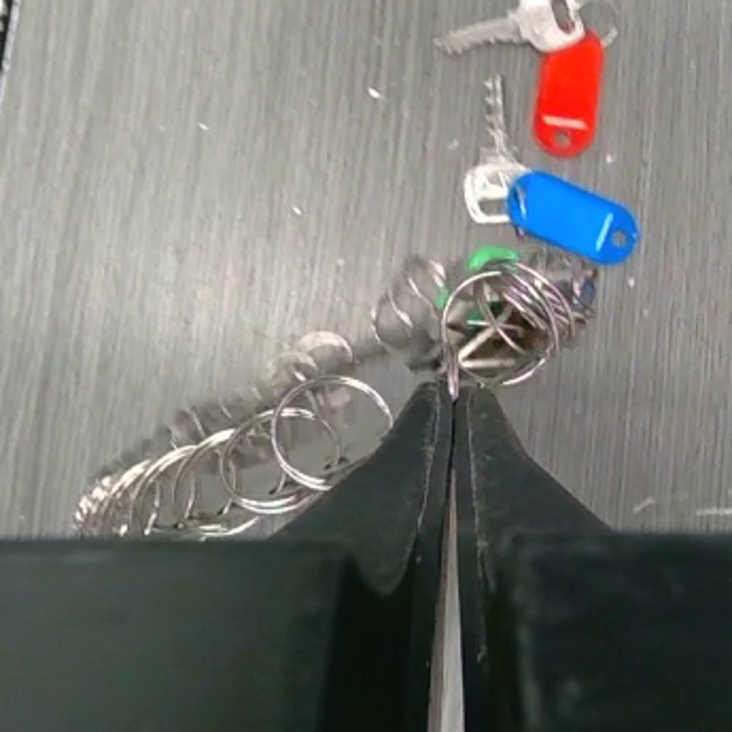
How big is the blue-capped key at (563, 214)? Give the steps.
Real size ≈ 4.8 cm
Opposite edges: (511, 192), (633, 244)
Size in pixels = √((633 - 511)² + (244 - 192)²) = 133 px
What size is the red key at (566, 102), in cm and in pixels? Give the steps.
Real size ≈ 4.0 cm
Opposite edges: (561, 156), (573, 46)
Size in pixels = √((573 - 561)² + (156 - 46)²) = 111 px
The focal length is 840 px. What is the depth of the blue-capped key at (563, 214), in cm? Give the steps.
Distance from the camera = focal length · real size / size in pixels = 840 · 4.8 / 133 = 30.3 cm
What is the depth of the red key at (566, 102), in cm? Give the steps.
Distance from the camera = focal length · real size / size in pixels = 840 · 4.0 / 111 = 30.3 cm
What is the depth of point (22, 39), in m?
0.288
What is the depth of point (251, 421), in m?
0.283
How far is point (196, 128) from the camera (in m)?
0.290
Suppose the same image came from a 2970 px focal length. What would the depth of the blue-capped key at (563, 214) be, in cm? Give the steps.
Distance from the camera = focal length · real size / size in pixels = 2970 · 4.8 / 133 = 107.2 cm
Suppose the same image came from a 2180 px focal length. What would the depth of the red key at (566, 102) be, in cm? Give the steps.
Distance from the camera = focal length · real size / size in pixels = 2180 · 4.0 / 111 = 78.6 cm
